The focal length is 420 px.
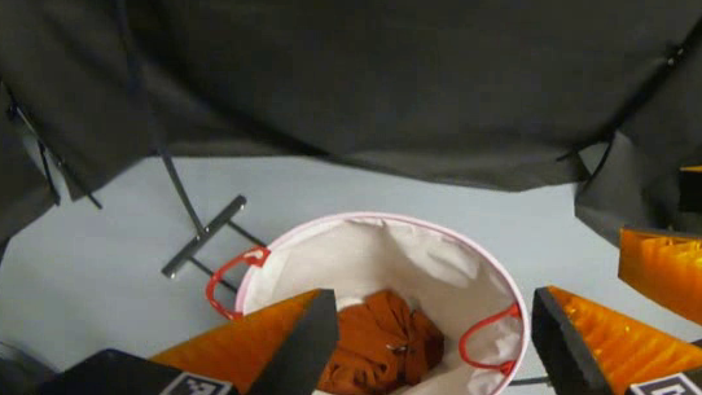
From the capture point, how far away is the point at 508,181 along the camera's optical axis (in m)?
1.18

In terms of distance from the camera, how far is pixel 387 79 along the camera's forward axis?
2.931 feet

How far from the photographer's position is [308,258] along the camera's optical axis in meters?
0.68

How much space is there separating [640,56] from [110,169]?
152.5cm

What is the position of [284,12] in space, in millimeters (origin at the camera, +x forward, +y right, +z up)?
(735, -147, 401)

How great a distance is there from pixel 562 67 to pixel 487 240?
550 mm

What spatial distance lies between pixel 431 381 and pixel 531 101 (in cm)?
77.2

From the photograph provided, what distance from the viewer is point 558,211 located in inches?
43.71

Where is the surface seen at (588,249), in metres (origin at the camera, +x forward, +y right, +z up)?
(1.033, 0.653, -0.199)

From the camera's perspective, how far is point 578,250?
1.03 metres

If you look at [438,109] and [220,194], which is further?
[220,194]

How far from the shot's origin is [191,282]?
103.8 centimetres

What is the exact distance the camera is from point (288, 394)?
11.6cm

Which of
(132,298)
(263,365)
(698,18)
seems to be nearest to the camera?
(263,365)

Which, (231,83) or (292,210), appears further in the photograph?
(292,210)

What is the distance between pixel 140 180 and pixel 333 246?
810mm

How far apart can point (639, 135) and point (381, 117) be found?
2.651 feet

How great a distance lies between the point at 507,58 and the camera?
817 mm

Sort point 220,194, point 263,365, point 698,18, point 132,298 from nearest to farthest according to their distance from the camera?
1. point 263,365
2. point 698,18
3. point 132,298
4. point 220,194

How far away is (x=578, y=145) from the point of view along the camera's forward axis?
1.12 meters

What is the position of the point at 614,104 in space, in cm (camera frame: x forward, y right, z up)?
(95.1, 72.6, 26.8)

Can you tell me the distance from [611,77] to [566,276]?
0.62 m
